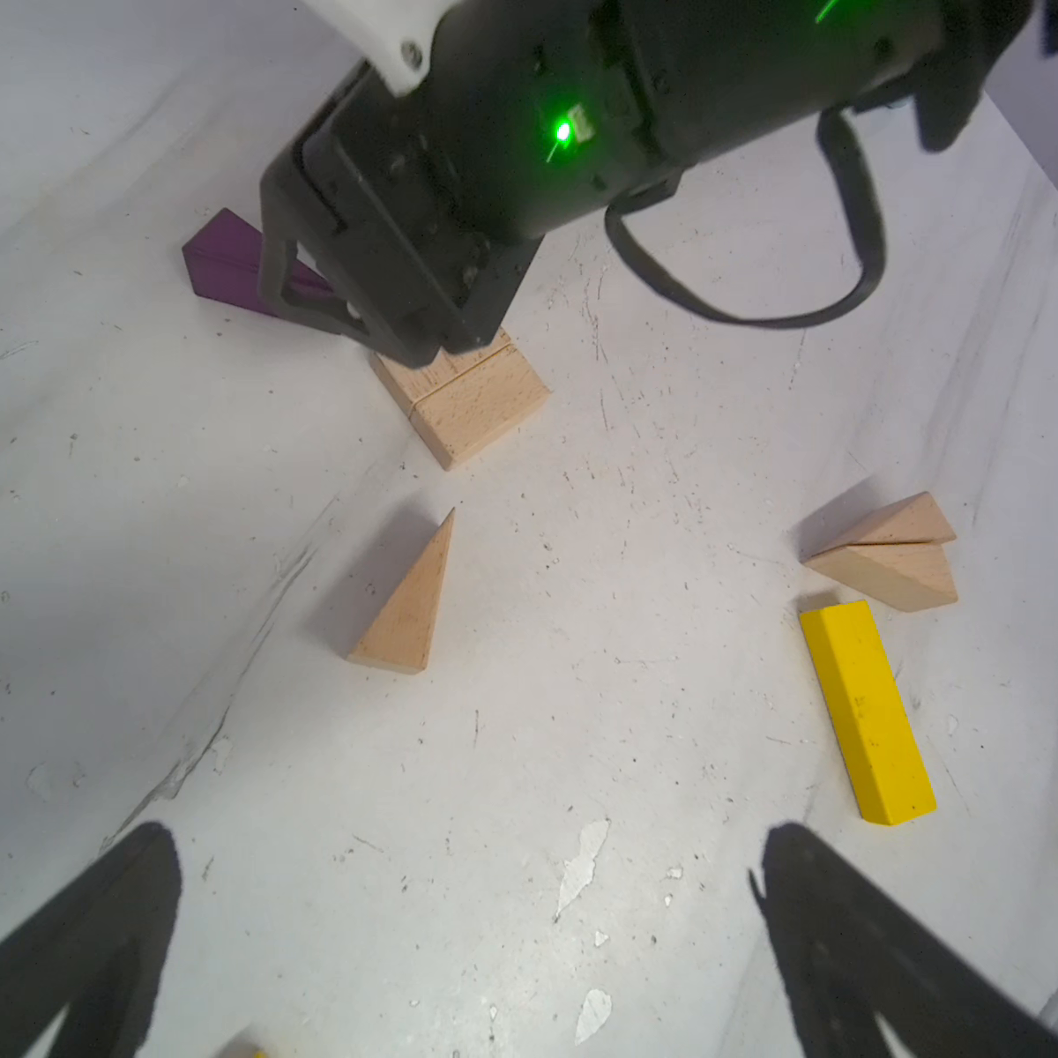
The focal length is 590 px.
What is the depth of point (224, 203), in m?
0.266
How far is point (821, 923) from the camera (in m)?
0.080
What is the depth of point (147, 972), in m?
0.087
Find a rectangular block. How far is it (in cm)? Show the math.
Pixel: (857, 681)
Endpoints: (833, 724), (901, 701)
Size in the image = sqrt((901 - 833)**2 + (724 - 701)**2) = 72 px
Actual size ~ 3.3 cm
Distance from the camera = focal length * actual size / size in the image = 590 * 3.3 / 72 = 27.0 cm
